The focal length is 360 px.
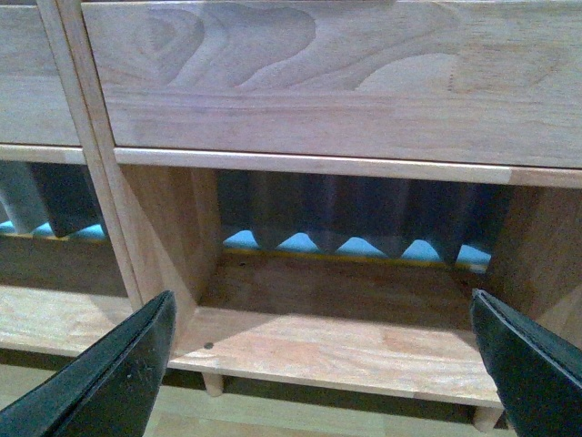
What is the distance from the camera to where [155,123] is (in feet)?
1.202

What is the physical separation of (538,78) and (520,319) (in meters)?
0.297

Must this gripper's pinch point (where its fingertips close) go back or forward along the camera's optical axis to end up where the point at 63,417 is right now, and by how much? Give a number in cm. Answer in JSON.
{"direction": "back", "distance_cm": 4.1}

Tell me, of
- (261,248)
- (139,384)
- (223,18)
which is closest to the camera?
(139,384)

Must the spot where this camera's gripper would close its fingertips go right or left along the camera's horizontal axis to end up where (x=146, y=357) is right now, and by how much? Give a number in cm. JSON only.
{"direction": "left", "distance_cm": 4.1}

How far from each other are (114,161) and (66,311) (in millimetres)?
406

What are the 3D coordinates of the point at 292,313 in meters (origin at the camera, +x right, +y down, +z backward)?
(0.002, 0.167, -0.669)

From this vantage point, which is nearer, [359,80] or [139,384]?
[139,384]

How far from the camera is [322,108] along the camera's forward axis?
13.14 inches

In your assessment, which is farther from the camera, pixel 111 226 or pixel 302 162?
pixel 111 226

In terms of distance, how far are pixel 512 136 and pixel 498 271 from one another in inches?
18.73

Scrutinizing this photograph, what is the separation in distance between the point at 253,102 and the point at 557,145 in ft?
0.917

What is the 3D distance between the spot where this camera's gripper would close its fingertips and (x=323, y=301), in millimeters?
617

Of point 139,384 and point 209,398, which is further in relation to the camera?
point 209,398

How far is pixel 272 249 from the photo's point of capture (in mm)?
850

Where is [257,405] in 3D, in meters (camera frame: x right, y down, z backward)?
(-0.062, 0.339, -0.669)

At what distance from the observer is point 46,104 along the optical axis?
377 millimetres

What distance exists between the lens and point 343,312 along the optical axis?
2.214ft

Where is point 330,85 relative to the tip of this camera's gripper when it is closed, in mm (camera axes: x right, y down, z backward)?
(27, -145, -221)

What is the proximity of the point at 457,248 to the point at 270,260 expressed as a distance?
1.342 ft

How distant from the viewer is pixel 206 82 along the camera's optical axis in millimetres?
336

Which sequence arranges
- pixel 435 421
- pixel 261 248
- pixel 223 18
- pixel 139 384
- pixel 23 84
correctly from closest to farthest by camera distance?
pixel 139 384, pixel 223 18, pixel 23 84, pixel 435 421, pixel 261 248

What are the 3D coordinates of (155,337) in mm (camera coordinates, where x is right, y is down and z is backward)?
(-33, 28, -88)

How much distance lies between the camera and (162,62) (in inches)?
13.15

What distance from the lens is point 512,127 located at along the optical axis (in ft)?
1.054

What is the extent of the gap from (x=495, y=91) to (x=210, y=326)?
541 millimetres

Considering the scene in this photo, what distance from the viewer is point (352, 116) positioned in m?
0.333
